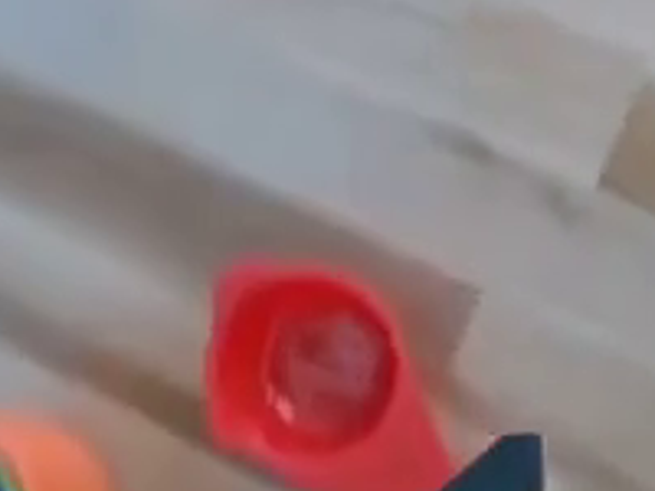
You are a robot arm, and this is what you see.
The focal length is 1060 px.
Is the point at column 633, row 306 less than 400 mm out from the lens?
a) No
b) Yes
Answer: b) Yes
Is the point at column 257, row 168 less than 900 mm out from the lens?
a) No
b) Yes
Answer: b) Yes
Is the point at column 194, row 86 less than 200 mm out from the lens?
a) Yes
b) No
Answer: b) No
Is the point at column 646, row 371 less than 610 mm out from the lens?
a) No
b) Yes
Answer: b) Yes
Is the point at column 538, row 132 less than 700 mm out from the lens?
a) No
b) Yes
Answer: b) Yes
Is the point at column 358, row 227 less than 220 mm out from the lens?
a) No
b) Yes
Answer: a) No
